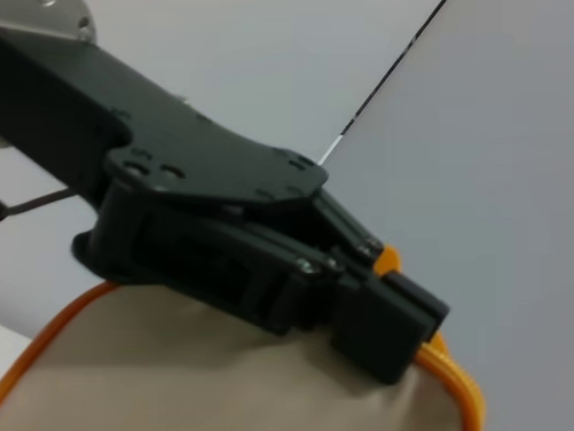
further back: the point at (512, 250) or the point at (388, 80): The point at (388, 80)
Distance (the point at (134, 33), the point at (512, 250)): 361 mm
distance from camera to the point at (463, 103): 641 mm
closer: the point at (55, 138) or the point at (134, 33): The point at (55, 138)
true distance the point at (55, 138) to the point at (388, 80): 575 mm
the point at (555, 79)/the point at (563, 338) closer to camera: The point at (563, 338)
